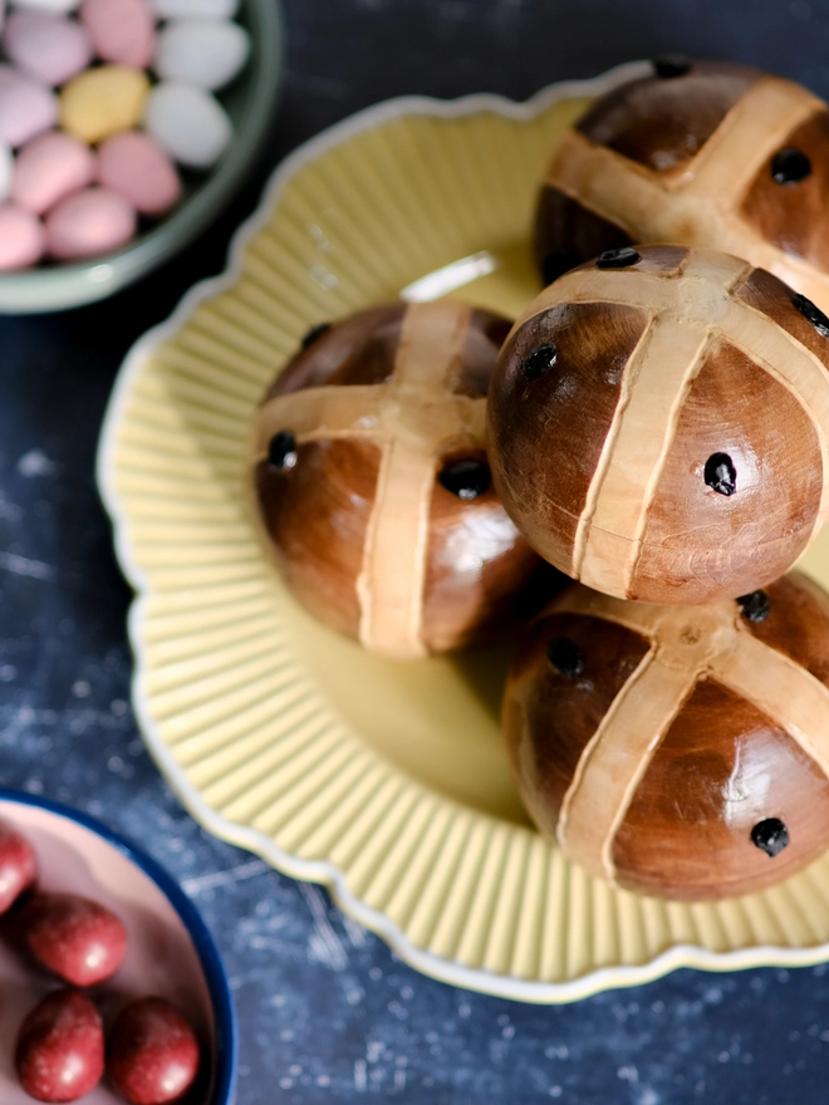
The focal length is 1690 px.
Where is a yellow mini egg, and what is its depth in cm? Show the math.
Location: (103, 102)
Opposite edges: (60, 123), (147, 79)
Size in the image = √((147 − 60)² + (123 − 79)²) = 97 px
Physical size ≈ 2.3 cm
Depth = focal length × physical size ÷ size in the image = 1690 × 2.3 ÷ 97 = 40.1 cm
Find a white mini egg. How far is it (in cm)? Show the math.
Location: (201, 52)
Opposite edges: (156, 54), (249, 48)
Size in the image = √((249 − 156)² + (54 − 48)²) = 93 px
Physical size ≈ 2.3 cm
Depth = focal length × physical size ÷ size in the image = 1690 × 2.3 ÷ 93 = 41.8 cm
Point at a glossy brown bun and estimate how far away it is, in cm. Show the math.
Location: (392, 482)
Opposite edges: (362, 312), (422, 653)
Size in the image = √((422 − 362)² + (653 − 312)²) = 346 px
Physical size ≈ 7.0 cm
Depth = focal length × physical size ÷ size in the image = 1690 × 7.0 ÷ 346 = 34.2 cm
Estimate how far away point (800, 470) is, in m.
0.300
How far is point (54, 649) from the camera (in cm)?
39.4
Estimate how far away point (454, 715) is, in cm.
37.8
